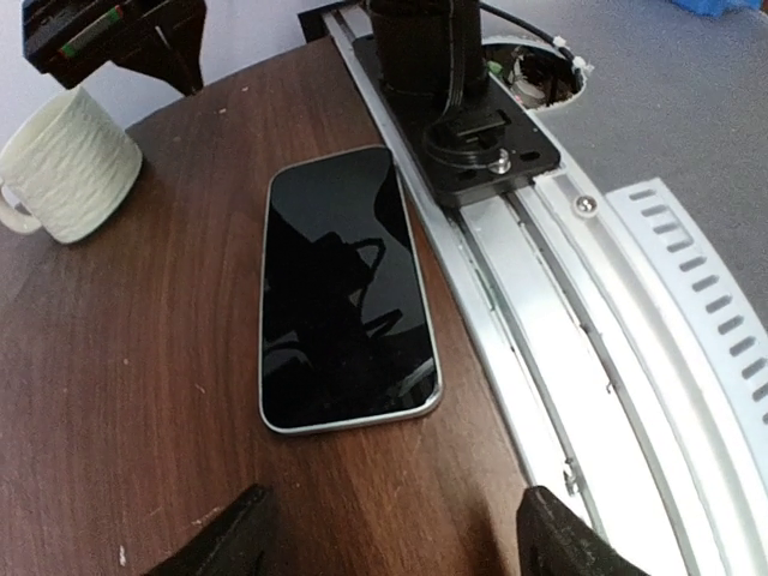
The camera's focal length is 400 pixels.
Question: Suppose a camera move to centre the white ribbed mug is too small. Which side of centre will the white ribbed mug still be on, left or right?
Answer: Left

Question: Would a left-to-right scan of this photo reach the phone before the white ribbed mug?
Answer: No

